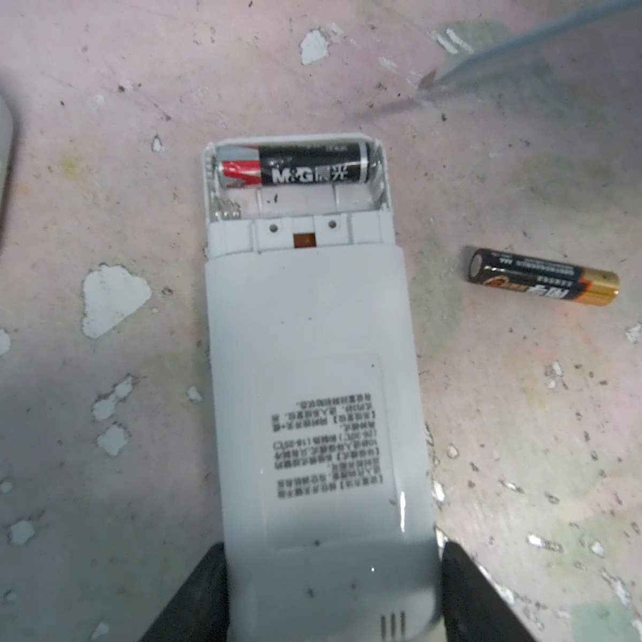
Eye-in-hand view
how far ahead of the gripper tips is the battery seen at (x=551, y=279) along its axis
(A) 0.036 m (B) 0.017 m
A
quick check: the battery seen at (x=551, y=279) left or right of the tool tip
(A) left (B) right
B
